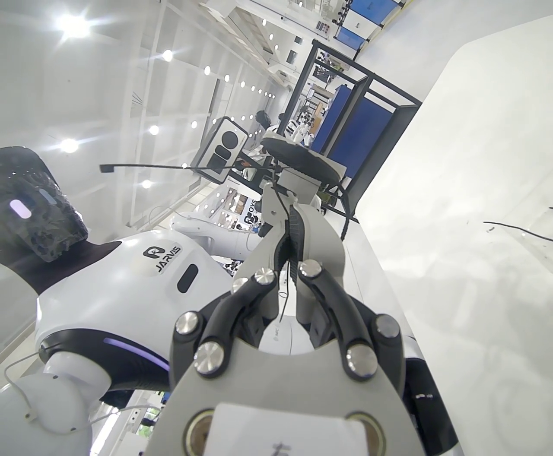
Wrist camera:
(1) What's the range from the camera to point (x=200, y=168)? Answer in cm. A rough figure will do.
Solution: 22 cm.
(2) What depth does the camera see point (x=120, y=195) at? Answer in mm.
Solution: 4262 mm.
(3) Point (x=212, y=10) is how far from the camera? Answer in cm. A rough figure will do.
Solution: 404 cm.
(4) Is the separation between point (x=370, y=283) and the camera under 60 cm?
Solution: No.
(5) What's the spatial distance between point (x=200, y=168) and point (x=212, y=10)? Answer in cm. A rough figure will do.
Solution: 595 cm.
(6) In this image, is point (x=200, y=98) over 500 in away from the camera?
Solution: No.
